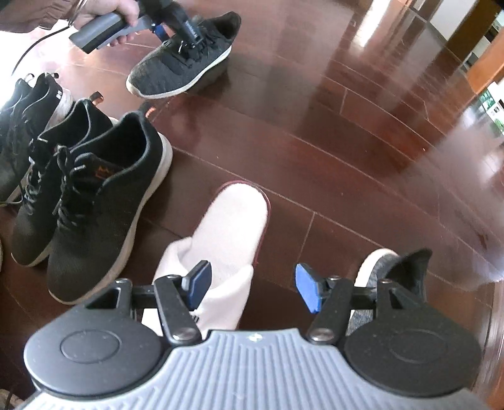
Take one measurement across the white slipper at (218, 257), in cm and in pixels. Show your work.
Real span ≈ 10.0 cm
Endpoints: (176, 240), (253, 271)
Apparent span = √((253 − 176)² + (271 − 240)²) = 83 px
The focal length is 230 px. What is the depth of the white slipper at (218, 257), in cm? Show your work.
Depth = focal length × real span / apparent span = 230 × 10.0 / 83 = 27.7 cm
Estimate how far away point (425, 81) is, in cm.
66.6
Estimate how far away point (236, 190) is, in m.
0.32
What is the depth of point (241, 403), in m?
0.04
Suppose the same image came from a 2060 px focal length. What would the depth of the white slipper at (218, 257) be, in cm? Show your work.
Depth = focal length × real span / apparent span = 2060 × 10.0 / 83 = 248.2 cm
